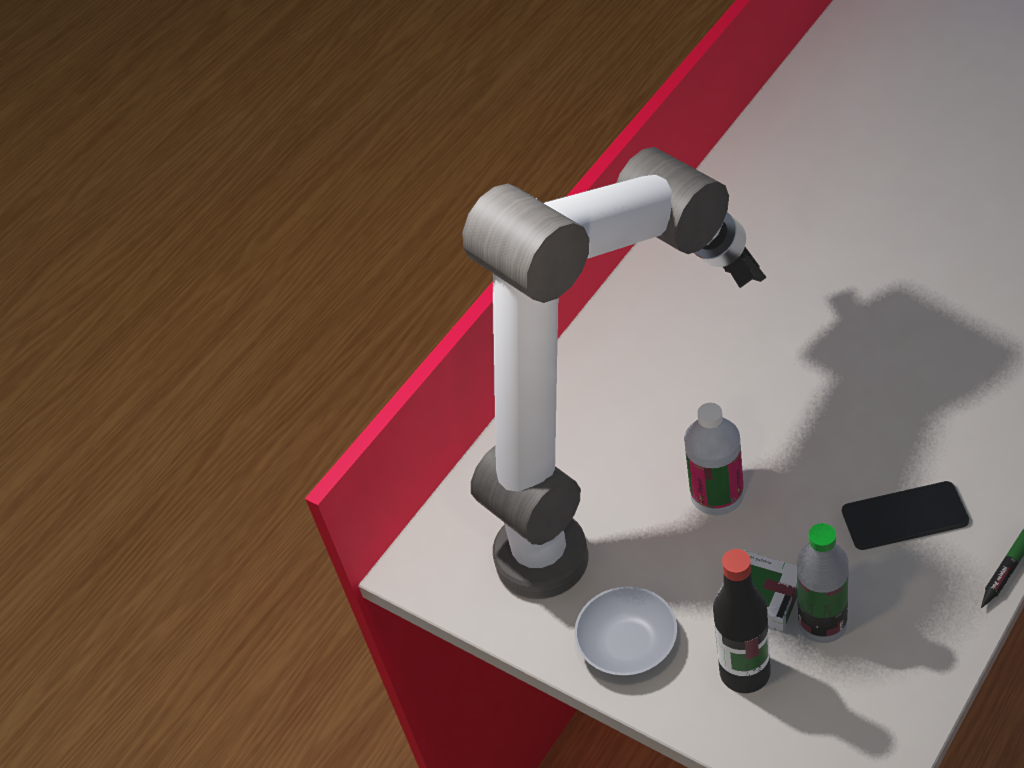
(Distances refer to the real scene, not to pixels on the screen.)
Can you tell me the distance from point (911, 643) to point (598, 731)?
3.407 ft

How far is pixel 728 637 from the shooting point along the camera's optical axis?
173.7 centimetres

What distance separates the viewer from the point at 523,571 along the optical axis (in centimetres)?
193.8

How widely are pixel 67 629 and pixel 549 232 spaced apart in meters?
1.887

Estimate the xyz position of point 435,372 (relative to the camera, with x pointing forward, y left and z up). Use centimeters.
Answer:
(198.1, 9.7, 1.5)

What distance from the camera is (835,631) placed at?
72.16 inches

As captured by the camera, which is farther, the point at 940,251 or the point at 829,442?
the point at 940,251

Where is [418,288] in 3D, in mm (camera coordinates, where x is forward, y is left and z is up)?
(3569, 214, 219)

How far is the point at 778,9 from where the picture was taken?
2.472 meters

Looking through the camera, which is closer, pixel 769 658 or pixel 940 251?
pixel 769 658

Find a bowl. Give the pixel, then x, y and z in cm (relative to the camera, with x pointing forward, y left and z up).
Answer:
[625,630], at (189.6, -13.8, -30.0)

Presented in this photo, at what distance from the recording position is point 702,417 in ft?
6.187

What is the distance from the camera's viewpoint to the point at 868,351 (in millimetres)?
2130

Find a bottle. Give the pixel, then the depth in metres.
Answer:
(714, 462), 1.908 metres

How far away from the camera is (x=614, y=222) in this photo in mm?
1680

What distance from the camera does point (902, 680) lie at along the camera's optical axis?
1.801m

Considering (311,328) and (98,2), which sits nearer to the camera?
(311,328)

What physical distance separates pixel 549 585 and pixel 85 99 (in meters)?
2.807

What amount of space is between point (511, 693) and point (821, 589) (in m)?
0.890
